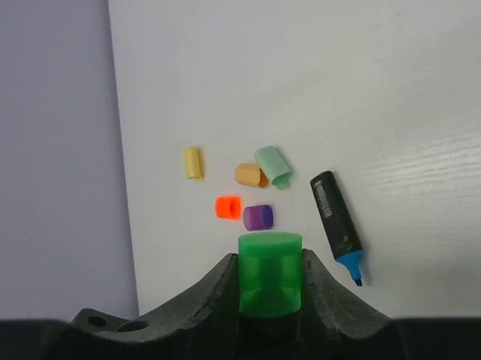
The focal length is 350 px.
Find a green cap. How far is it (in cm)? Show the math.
Location: (268, 256)
Endpoints: (270, 232), (270, 317)
Apparent size = 317 - 232 = 85 px
Physical size ≈ 3.4 cm
Depth = focal length · physical size / apparent size = 350 · 3.4 / 85 = 14.0 cm
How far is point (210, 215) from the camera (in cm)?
44.9
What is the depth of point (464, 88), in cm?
22.1
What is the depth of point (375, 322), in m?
0.075
